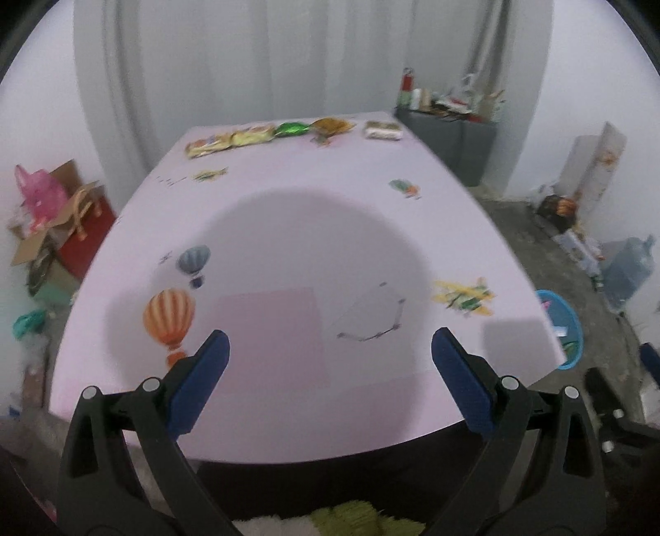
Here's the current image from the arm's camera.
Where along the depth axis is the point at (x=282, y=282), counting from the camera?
23.5 centimeters.
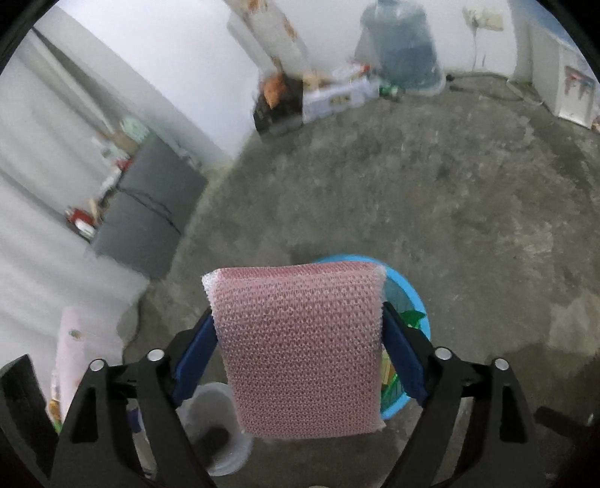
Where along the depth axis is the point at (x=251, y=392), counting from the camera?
9.7 centimeters.
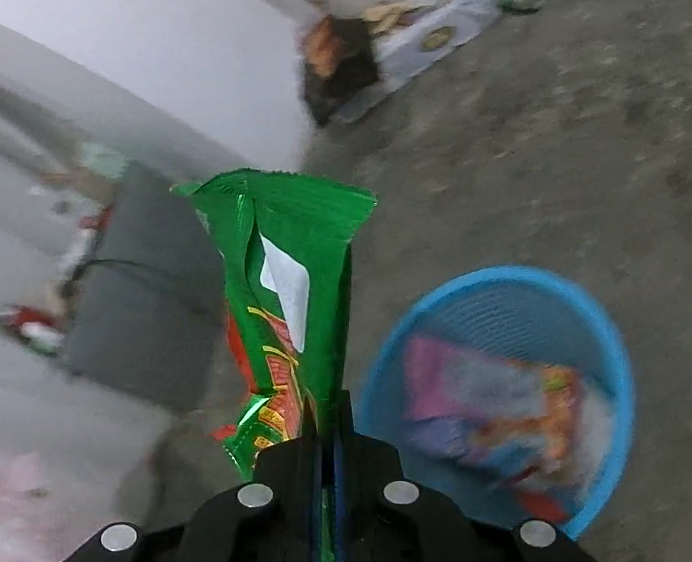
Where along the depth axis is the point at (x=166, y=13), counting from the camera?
100.2 centimeters.
